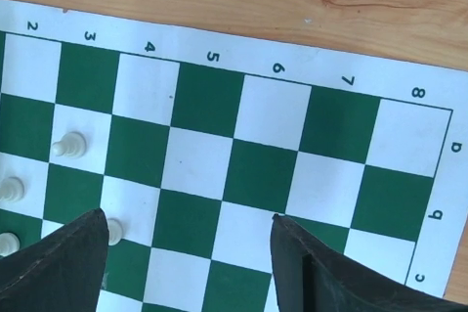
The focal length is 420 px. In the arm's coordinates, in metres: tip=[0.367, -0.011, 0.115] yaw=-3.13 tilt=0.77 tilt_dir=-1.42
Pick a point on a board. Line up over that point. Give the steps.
Board: at (240, 128)
Going straight down, the gripper lands at: (219, 182)
Offset right in the image ~ 0.012 m
Offset up in the image ~ 0.032 m
Image right, in the arm's axes = (cos(yaw), sin(yaw)) = (cos(-3.13), sin(-3.13)) = (-1.000, -0.012)
Image up, in the arm's axes = (-sin(yaw), cos(yaw)) = (0.012, -1.000)
Move = offset right * image right + offset up * image up = 0.012 * (-1.000, -0.012) + 0.032 * (0.012, -1.000) = (-0.012, -0.032) m
Goal = tip + move = (0.367, -0.011) + (-0.012, -0.032) = (0.355, -0.043) m
Length of the move = sqrt((-0.012)**2 + (-0.032)**2) = 0.034 m
Lined up before the move (within 0.02 m)? 0.034 >= 0.02, so no
